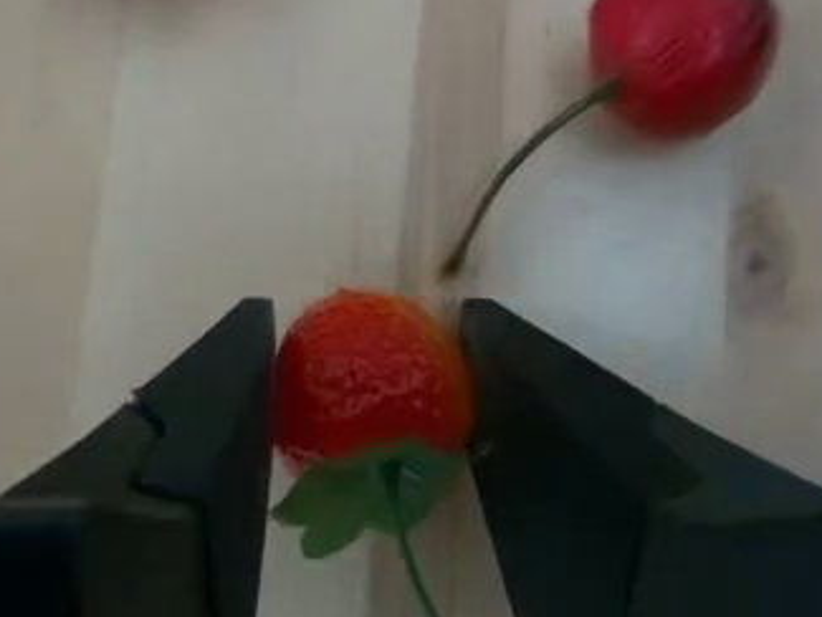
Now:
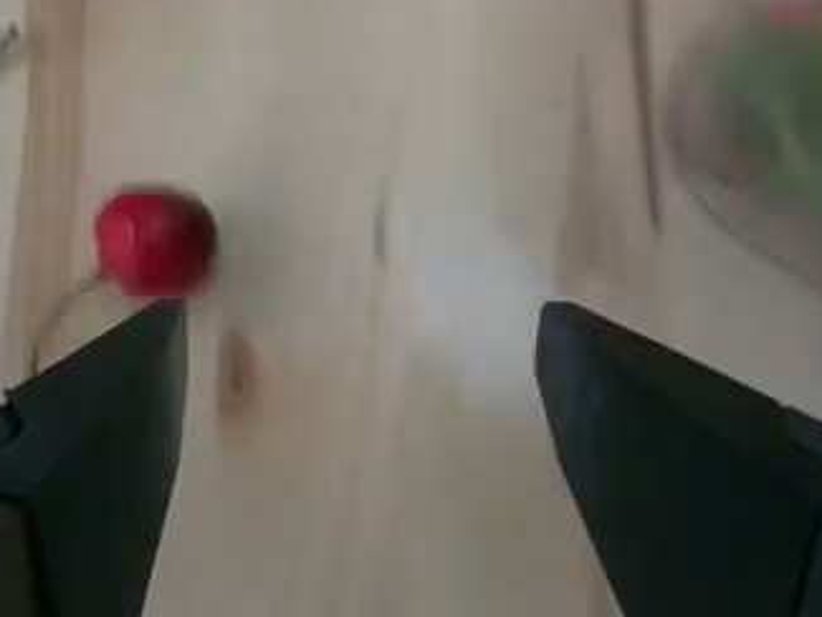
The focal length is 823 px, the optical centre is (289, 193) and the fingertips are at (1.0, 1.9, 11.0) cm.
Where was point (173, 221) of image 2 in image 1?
[730, 2]
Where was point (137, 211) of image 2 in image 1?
out of view
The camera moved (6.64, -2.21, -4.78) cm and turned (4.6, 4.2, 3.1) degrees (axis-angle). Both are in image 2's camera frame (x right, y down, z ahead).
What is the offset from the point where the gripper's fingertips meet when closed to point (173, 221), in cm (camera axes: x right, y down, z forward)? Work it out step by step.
Match in image 1: (730, 2)
Lens distortion: small
Corrected for the turn = (730, 2) rotated by (-4.6, -4.2, -3.1) degrees = (640, 55)
Disparity in x = 640 - 173 = 467 px
Pixels from centre = 640 - 289 = 351 px
Depth = (focal length · move right - pixels from centre · move ahead) / disparity = (823 · 6.64 - 351 · (-4.78)) / 467 = (5464.72 - (-1677.78)) / 467 = 7142.5 / 467 = 15.3 cm
Right of the camera = (x - centre x) · depth / focal length = (173 - 289) · 15.3 / 823 = -2.2 cm
Down from the camera = (y - centre y) · depth / focal length = (221 - 193) · 15.3 / 823 = 0.5 cm
From the fingertips = (right, down, depth) - fingertips = (-2.2, 0.5, 15.3) - (1.0, 1.9, 11.0) = (-3.2, -1.4, 4.3) cm
Between the fingers? no
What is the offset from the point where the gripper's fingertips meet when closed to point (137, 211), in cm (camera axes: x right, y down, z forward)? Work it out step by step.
Match in image 1: out of view, so can't triangulate
Depth by eye ≈ 15.1 cm
Right of the camera = (x - centre x) · depth / focal length = (137 - 289) · 15.1 / 823 = -2.8 cm
Down from the camera = (y - centre y) · depth / focal length = (211 - 193) · 15.1 / 823 = 0.3 cm
From the fingertips = (right, down, depth) - fingertips = (-2.8, 0.3, 15.1) - (1.0, 1.9, 11.0) = (-3.8, -1.6, 4.1) cm
Between the fingers? no
